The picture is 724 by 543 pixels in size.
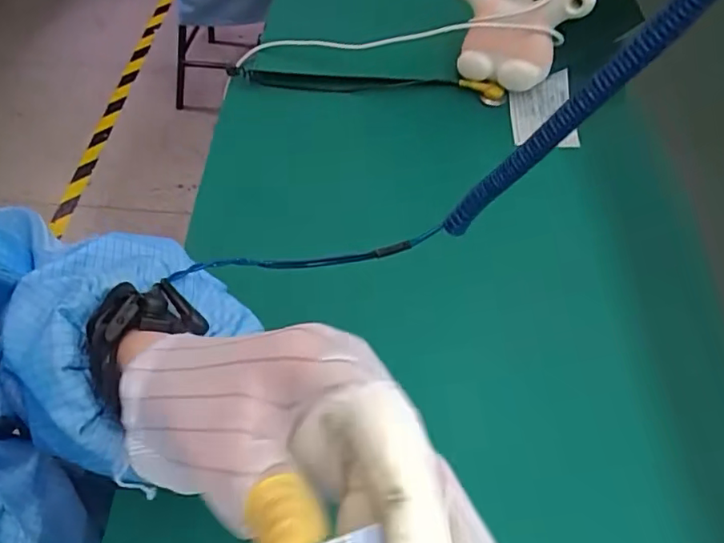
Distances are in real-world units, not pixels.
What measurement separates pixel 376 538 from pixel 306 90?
0.46 meters

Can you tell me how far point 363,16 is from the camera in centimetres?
120.0

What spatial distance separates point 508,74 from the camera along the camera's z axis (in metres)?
0.50

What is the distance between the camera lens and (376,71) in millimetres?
510

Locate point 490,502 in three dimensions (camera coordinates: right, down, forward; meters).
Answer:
(0.099, 0.187, 0.497)

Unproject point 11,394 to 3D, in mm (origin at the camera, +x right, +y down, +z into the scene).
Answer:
(-199, 70, 290)

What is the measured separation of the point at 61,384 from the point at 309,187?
16.23 inches

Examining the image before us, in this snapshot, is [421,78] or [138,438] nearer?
[138,438]

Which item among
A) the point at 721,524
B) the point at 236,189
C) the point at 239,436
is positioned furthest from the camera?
the point at 236,189

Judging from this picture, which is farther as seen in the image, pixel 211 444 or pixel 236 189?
pixel 236 189

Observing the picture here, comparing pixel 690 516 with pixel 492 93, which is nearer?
pixel 690 516

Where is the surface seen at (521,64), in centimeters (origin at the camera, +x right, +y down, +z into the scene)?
(13.3, -18.0, 49.8)

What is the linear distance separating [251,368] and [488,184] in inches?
5.46

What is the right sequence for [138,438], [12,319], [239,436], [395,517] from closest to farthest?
[395,517] → [239,436] → [138,438] → [12,319]

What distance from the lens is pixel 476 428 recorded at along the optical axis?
0.51 metres

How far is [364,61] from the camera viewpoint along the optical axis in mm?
506

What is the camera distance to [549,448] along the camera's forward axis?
48.9cm

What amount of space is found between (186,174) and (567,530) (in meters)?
1.32

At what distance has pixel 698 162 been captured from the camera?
2.393 ft

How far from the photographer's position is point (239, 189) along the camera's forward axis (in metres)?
0.60

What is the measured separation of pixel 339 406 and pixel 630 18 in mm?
446

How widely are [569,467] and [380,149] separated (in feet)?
1.05

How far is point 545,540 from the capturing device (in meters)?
0.48
